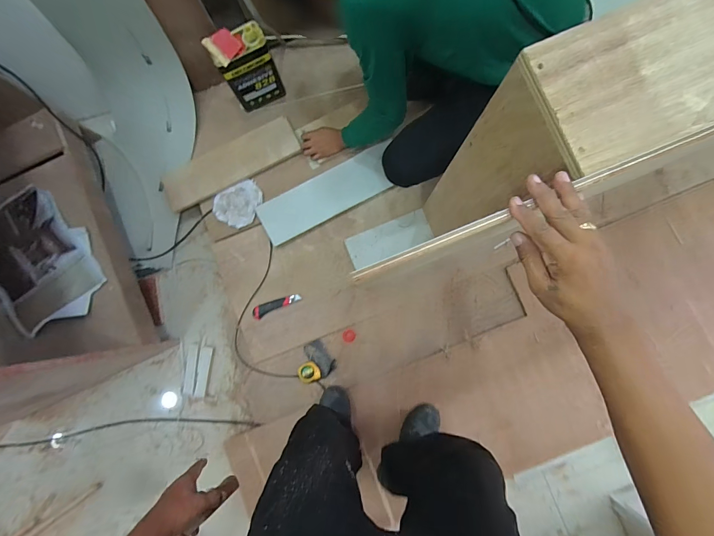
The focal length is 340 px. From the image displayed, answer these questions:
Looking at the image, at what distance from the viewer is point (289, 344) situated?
116.4 cm

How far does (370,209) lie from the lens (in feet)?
3.853

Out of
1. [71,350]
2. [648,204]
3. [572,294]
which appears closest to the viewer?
[572,294]

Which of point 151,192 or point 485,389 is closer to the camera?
point 485,389

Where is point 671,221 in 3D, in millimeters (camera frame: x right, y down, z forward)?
(1070, -156, 1150)

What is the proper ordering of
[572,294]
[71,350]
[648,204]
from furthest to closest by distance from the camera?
[648,204] > [71,350] > [572,294]

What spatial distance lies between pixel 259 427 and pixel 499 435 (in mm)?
788

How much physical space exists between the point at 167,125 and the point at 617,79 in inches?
52.03

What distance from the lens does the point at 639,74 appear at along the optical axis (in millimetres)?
389

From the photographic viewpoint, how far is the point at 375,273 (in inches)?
15.14

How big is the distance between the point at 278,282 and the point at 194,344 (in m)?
0.383

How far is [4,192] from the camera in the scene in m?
1.203

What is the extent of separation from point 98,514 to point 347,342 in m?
1.027

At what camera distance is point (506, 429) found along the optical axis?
1101 mm

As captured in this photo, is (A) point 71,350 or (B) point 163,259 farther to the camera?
(B) point 163,259

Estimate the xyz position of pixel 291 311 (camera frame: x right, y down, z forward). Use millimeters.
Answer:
(-225, 149, 1163)

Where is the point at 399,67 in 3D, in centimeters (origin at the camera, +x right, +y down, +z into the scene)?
(9.7, -45.9, 77.5)

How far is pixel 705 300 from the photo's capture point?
1.111 meters

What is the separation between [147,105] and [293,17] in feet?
1.941

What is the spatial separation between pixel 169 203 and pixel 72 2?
1.881 feet

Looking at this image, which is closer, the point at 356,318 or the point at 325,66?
the point at 356,318

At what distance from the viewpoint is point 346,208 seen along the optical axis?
116.5 cm

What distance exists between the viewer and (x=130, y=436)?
1160 millimetres
